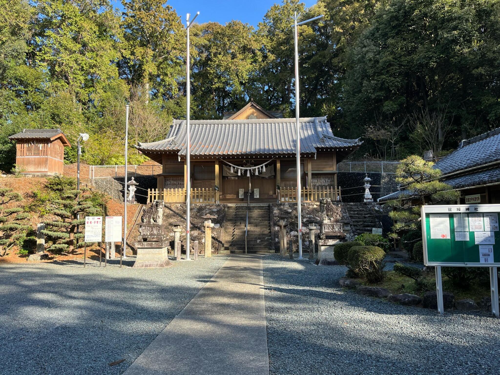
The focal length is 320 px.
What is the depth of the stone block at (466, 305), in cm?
503.1
